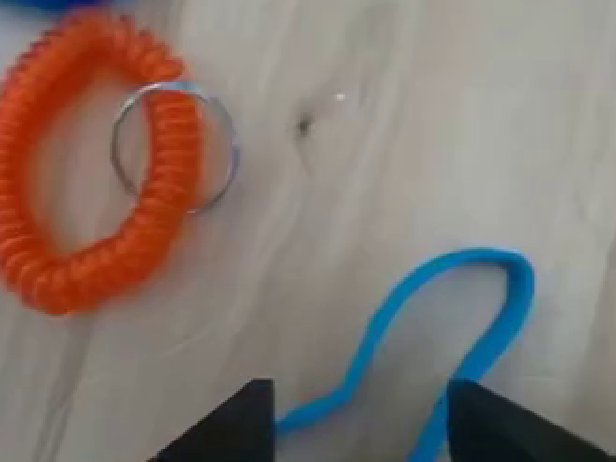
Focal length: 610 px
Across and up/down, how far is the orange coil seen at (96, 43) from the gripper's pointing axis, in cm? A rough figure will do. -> Shift 5 centimetres to the left and 6 centimetres up.
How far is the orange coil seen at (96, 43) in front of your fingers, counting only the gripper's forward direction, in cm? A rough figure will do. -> Roughly 3 centimetres.
